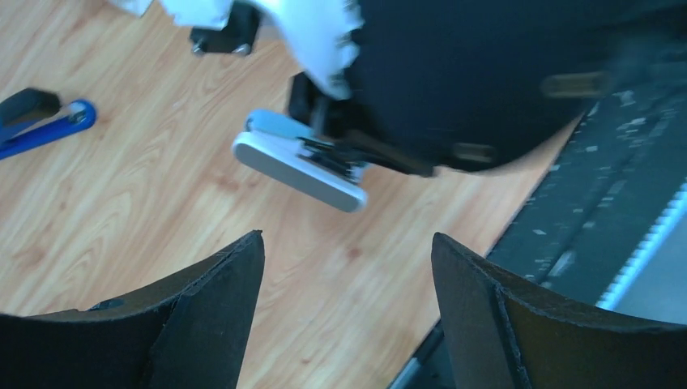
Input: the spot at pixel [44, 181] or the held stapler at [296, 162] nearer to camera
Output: the held stapler at [296, 162]
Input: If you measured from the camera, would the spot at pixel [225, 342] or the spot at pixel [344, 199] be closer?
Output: the spot at pixel [225, 342]
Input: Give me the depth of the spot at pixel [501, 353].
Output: 8 cm
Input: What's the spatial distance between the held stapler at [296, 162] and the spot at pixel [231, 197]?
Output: 18 cm
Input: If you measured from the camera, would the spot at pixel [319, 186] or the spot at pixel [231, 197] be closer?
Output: the spot at pixel [319, 186]
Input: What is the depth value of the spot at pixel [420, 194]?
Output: 39 cm
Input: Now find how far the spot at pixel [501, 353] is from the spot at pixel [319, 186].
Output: 20 cm
